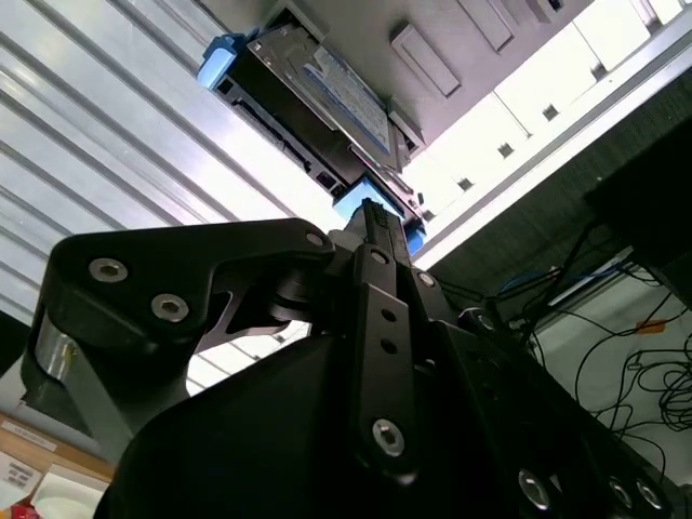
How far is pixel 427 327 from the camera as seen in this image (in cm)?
10.7

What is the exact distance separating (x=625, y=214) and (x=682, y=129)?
249 millimetres

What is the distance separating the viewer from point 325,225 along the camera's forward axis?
1.222 feet

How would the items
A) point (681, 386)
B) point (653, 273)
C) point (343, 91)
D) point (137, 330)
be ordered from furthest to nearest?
1. point (681, 386)
2. point (653, 273)
3. point (343, 91)
4. point (137, 330)

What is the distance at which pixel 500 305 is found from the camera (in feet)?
4.46

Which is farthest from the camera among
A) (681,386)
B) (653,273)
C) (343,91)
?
(681,386)

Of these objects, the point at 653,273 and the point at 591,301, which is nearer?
the point at 653,273

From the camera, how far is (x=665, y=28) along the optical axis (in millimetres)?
282

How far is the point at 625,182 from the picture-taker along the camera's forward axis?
1160mm

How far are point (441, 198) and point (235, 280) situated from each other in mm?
281

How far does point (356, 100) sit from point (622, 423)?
1.73 m

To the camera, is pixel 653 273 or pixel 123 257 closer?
pixel 123 257

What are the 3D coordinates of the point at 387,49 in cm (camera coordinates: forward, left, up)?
(28.9, -2.9, 14.0)

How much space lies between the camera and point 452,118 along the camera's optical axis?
31.2 centimetres

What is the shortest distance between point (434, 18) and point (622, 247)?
105.6cm

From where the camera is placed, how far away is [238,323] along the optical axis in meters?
0.11

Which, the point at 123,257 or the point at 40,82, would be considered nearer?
the point at 123,257

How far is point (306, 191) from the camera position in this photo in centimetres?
35.6

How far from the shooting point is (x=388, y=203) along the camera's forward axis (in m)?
0.18

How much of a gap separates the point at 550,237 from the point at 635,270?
237mm

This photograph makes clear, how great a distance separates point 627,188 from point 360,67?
115.3 cm

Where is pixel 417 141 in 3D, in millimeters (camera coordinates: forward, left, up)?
(284, -49, 76)

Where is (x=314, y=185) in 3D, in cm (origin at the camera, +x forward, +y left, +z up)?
(35.3, 2.5, 5.8)
